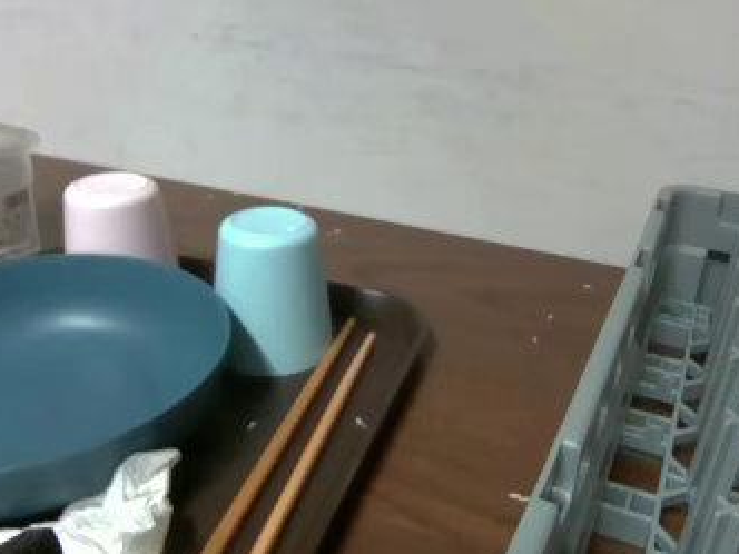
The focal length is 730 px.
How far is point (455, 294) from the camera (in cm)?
54.9
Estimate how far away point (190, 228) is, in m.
0.626
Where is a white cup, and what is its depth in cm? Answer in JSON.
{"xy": [114, 205], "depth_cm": 43.9}
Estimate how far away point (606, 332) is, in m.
0.308
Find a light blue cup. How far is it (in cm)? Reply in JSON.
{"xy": [272, 285], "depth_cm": 40.7}
